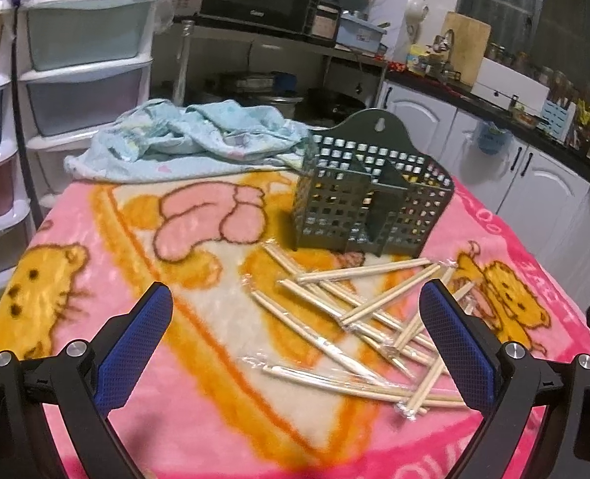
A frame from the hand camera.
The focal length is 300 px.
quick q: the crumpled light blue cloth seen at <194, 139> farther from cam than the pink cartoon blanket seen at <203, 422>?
Yes.
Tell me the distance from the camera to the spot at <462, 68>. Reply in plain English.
The spot at <462, 68> appears at a camera distance of 1.494 m.
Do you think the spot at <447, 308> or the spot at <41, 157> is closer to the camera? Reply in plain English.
Between the spot at <447, 308> and the spot at <41, 157>, the one that comes first in depth is the spot at <447, 308>.
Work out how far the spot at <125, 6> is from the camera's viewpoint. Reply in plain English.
In this image, the depth of the spot at <125, 6> is roughly 0.422 m.
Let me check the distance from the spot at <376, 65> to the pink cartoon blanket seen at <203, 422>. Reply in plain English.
The estimated distance from the pink cartoon blanket seen at <203, 422> to the spot at <376, 65> is 1.650 m.
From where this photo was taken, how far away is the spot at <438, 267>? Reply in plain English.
The distance between the lens and the spot at <438, 267> is 0.371 m.
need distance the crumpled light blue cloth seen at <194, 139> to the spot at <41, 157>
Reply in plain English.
In the real scene, the crumpled light blue cloth seen at <194, 139> and the spot at <41, 157> are separated by 0.443 m, point to point.
